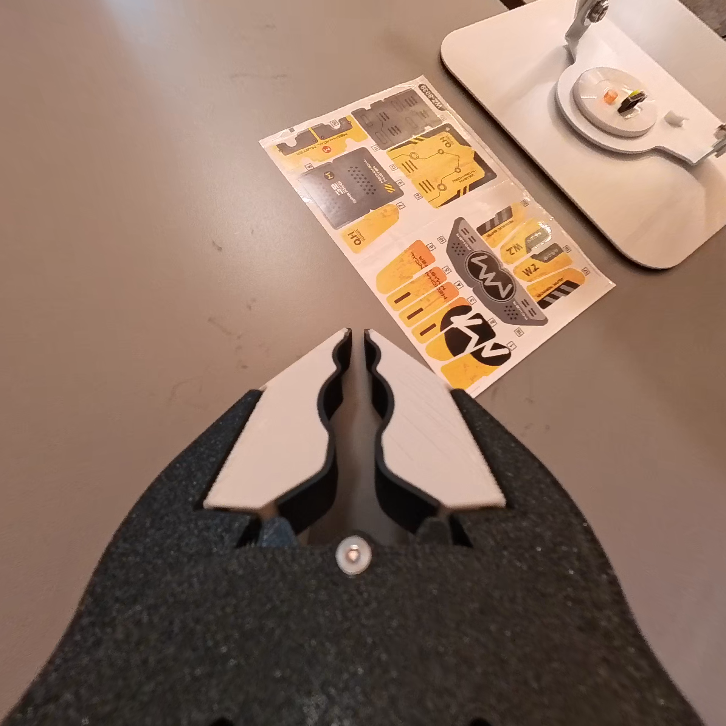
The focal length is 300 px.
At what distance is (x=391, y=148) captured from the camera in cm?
19.3

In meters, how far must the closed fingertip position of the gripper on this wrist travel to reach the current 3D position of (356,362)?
0.014

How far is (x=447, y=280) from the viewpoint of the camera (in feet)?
0.566

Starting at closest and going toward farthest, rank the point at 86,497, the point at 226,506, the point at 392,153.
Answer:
the point at 226,506 < the point at 86,497 < the point at 392,153

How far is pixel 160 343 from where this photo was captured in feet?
0.469

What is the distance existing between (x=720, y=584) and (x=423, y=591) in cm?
20.0

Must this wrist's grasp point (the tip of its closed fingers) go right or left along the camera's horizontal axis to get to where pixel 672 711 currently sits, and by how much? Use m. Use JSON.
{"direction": "right", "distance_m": 0.041}

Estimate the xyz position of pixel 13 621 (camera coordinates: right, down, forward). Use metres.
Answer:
(-0.126, 0.093, 0.109)

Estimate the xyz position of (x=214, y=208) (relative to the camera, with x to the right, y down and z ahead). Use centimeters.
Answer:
(-8.0, -8.4, 16.5)

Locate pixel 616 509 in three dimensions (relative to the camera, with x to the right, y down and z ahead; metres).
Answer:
(0.124, 0.072, 0.149)

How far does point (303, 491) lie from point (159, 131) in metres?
0.217

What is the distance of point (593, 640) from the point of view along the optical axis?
1.70 inches

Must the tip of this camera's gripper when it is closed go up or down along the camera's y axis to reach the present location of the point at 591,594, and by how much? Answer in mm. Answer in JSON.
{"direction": "down", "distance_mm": 53}

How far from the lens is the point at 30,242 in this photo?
14.7 centimetres

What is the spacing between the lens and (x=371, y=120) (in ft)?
0.644

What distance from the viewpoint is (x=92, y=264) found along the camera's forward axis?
0.148m

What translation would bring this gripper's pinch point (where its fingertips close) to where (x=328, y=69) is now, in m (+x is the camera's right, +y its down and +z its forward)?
(-0.023, -0.182, 0.051)

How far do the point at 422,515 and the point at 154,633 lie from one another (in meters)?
0.050

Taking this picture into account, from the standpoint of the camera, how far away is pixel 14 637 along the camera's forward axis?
0.355 feet

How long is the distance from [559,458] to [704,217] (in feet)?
0.667

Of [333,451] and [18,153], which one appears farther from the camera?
[18,153]

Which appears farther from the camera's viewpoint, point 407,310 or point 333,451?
point 407,310

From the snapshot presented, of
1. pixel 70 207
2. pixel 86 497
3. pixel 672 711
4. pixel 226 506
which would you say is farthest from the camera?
pixel 70 207

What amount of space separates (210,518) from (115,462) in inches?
3.88

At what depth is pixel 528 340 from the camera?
169 millimetres

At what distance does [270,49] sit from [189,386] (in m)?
0.227

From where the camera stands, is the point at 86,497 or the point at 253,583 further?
the point at 86,497
